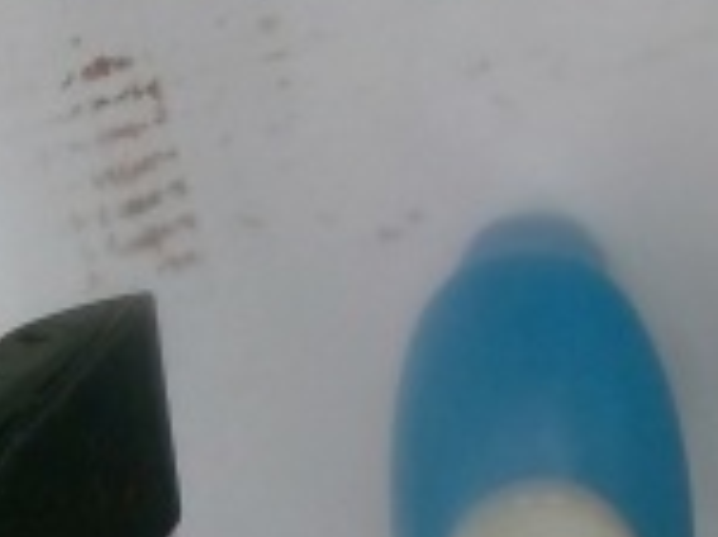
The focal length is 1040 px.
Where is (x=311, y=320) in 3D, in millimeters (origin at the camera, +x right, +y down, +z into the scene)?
(-14, 17, 341)

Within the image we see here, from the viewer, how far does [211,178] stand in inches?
13.47

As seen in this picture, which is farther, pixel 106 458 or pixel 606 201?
pixel 606 201

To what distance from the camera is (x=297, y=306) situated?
0.341 meters

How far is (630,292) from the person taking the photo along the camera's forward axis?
323 millimetres

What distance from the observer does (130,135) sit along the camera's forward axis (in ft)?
1.132

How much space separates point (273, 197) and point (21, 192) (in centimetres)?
8.1

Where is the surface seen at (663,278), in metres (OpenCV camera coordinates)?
(0.098, 0.003, 0.321)

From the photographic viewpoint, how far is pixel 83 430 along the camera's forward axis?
0.085m

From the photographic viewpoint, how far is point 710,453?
0.323 m

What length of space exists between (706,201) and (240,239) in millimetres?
150

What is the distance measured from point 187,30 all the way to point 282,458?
141mm

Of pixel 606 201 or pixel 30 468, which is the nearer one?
pixel 30 468

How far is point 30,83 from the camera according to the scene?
34.9 centimetres

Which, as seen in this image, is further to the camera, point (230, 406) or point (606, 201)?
point (230, 406)

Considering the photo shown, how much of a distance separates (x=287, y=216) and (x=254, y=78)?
0.147ft

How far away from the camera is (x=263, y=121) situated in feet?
1.109
